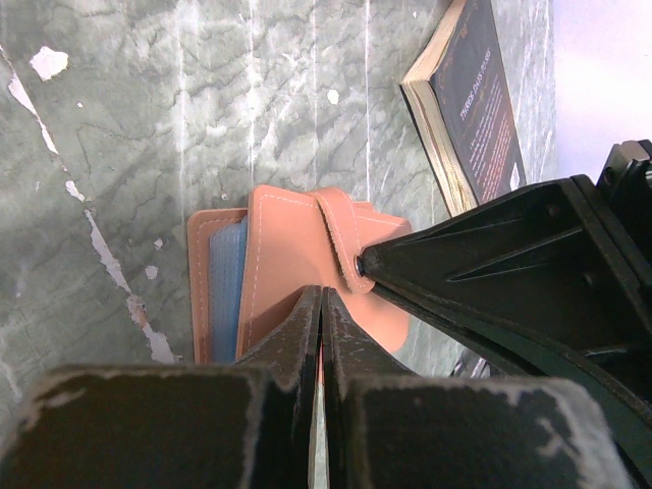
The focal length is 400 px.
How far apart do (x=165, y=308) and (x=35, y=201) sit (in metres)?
0.047

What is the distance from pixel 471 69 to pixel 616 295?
199 mm

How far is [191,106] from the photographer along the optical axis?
127 millimetres

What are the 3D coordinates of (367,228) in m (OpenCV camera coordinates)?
(0.018, -0.008, 0.172)

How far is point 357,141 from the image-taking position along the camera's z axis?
0.197 meters

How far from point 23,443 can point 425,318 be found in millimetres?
140

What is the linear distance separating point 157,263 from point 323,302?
5.3cm

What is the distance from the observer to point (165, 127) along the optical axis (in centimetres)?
12.1

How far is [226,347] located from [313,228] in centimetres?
5.3

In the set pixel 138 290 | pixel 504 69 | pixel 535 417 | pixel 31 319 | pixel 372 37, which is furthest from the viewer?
pixel 504 69

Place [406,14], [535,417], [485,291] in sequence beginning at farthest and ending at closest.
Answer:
[406,14] > [485,291] > [535,417]

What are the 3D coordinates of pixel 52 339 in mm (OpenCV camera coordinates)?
(-70, 24, 102)

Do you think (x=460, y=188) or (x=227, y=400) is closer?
(x=227, y=400)

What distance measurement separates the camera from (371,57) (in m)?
0.201

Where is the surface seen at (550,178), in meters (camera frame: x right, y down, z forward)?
(0.314, -0.095, 0.550)

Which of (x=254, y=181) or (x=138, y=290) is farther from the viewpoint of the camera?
(x=254, y=181)

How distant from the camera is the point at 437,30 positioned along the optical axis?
24.8 cm

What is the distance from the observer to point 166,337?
0.126 meters

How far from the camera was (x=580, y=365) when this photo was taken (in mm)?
109

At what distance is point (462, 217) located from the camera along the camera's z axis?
15.5cm

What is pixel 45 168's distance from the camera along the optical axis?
0.322 feet

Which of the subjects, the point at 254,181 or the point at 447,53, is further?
the point at 447,53

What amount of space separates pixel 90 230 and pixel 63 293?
0.018m
